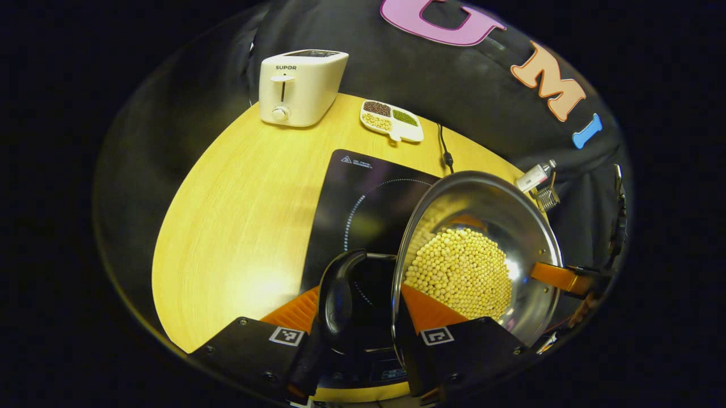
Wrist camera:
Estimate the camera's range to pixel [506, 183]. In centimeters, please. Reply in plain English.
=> The range from the camera to pixel [506, 183] is 16.9 cm.
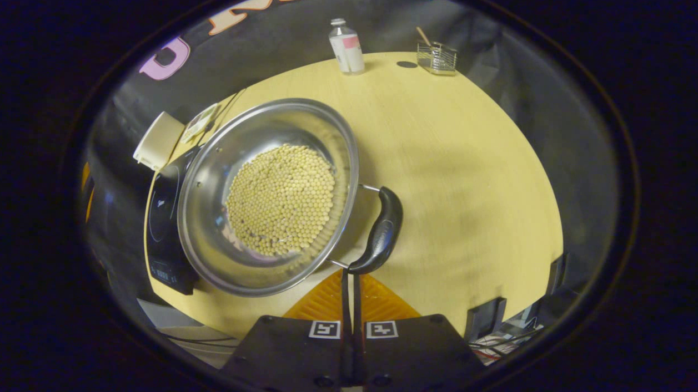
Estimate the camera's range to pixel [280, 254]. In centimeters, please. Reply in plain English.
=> The range from the camera to pixel [280, 254] is 21.0 cm.
